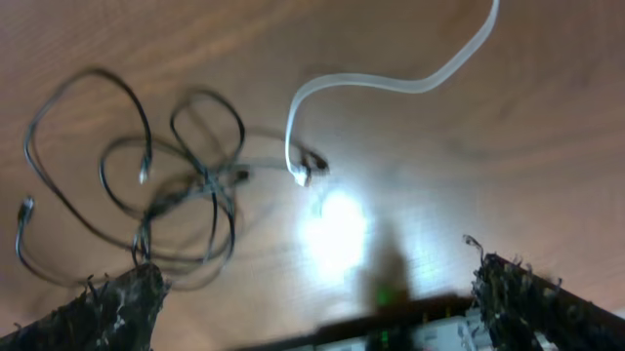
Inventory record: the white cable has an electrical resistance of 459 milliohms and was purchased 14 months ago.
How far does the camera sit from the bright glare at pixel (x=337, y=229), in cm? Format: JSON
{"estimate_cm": 39.1}
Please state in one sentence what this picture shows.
The picture shows a blurry view of dark and white cables on a brown wooden surface, with two dark gripper fingers at the lower edge.
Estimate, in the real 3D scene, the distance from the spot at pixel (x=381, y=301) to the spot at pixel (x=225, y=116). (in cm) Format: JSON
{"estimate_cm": 30.7}
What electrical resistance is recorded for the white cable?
459 milliohms
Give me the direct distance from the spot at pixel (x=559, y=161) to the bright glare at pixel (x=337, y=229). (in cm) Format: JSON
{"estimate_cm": 24.6}
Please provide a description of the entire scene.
A tangle of dark cable lies on the left side of a brown, wood-like surface, and a white cable curves down from the top towards the middle. A bright light is reflected on the surface near the centre. Two dark, rough-edged gripper fingers appear in the lower corners, with a partly visible object bearing a green light between them.
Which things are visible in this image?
Dark cables, a white cable, a brown surface, a bright reflection and dark gripper fingers are visible.
